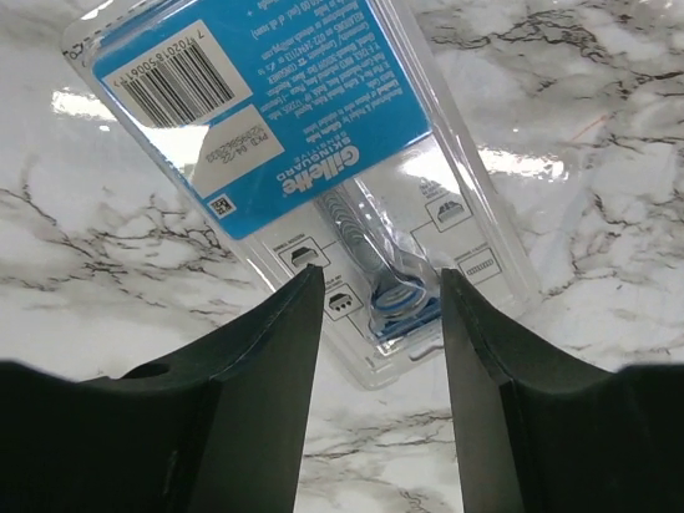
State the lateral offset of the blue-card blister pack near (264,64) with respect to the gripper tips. 0.035 m to the left
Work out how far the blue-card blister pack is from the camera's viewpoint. 0.145 m
